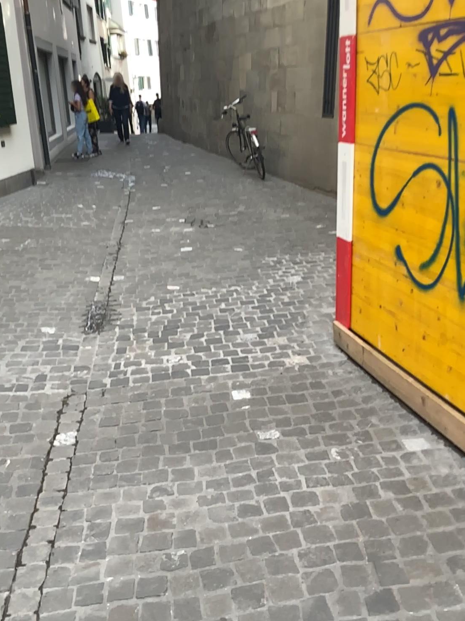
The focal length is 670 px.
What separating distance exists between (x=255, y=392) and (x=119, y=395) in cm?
70

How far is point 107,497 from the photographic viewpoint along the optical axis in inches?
103

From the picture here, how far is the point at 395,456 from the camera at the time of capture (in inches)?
108

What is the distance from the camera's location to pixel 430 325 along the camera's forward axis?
293cm

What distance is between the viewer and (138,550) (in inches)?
90.6

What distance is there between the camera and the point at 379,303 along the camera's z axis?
3.39m

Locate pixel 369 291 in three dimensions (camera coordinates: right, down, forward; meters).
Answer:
(0.71, -0.10, 3.47)

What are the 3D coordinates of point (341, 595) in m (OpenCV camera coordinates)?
(0.33, 0.87, 2.03)

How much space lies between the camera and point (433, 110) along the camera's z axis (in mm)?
2659

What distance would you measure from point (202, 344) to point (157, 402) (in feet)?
2.42

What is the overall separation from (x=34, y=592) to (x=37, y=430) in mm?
1083

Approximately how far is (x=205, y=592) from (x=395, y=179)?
195 cm

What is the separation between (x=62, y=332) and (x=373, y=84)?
7.96 feet

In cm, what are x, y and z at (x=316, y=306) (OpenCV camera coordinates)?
(57, -2, 456)

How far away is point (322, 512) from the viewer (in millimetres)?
2419

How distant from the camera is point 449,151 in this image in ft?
8.50

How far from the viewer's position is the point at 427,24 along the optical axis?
8.66ft

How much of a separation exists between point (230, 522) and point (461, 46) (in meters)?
1.91
